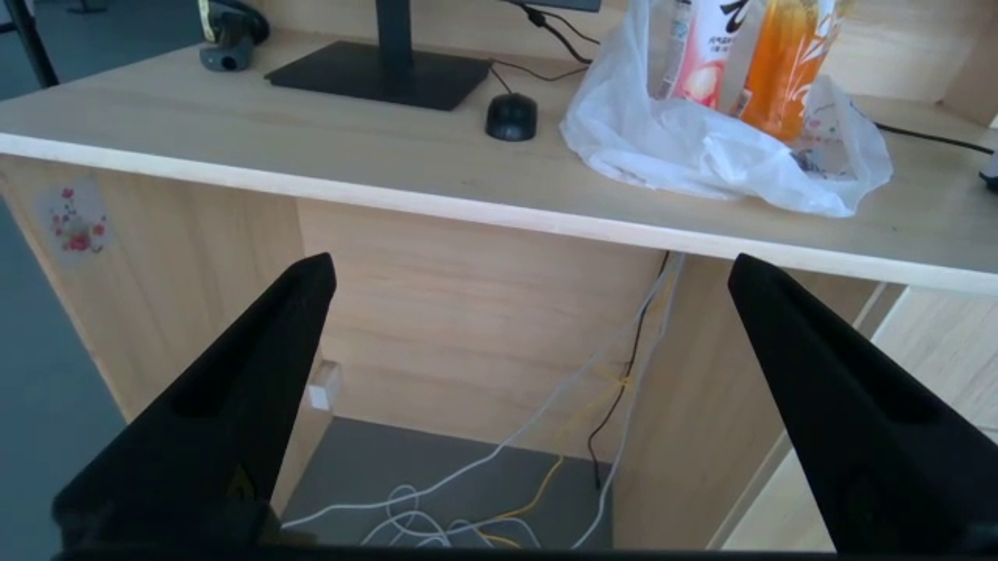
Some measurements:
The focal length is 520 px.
**Tell me the width of the black computer mouse in the real world.**
about 5.1 centimetres

